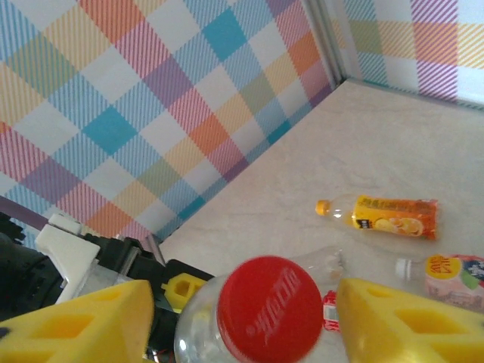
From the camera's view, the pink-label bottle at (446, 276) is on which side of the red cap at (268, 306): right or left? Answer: Right.
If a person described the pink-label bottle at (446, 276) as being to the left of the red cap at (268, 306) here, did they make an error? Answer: Yes.
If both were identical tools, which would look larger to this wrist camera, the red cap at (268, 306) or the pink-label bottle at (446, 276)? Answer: The red cap.
